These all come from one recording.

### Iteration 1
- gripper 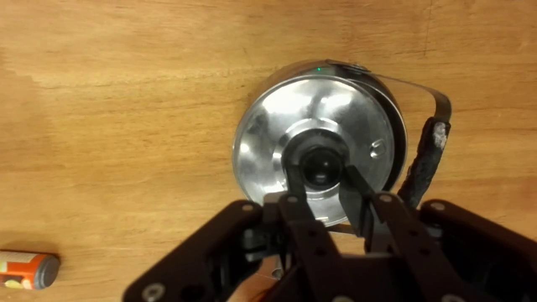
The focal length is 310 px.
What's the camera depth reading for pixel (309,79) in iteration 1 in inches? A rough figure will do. 7
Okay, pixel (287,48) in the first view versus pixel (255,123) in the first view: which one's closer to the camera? pixel (255,123) in the first view

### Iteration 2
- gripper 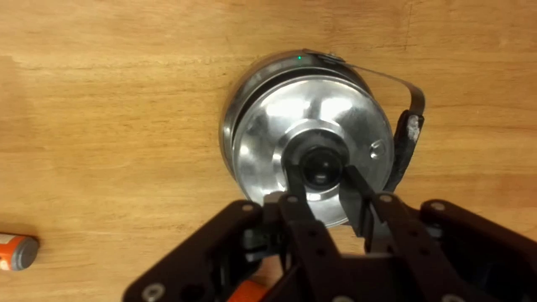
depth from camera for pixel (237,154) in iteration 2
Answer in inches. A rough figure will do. 7
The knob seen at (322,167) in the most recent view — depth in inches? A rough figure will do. 7
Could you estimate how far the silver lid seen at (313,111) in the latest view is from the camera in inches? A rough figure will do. 7
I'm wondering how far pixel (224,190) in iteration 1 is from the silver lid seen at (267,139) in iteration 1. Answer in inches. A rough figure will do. 5
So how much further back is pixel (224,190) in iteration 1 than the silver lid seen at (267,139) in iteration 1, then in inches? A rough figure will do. 4
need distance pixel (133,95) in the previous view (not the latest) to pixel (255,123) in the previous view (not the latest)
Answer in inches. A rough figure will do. 5
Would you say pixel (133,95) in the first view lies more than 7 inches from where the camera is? Yes.
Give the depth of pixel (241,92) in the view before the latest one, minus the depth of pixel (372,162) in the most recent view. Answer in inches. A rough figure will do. 3
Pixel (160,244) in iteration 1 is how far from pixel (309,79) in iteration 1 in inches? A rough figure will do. 8
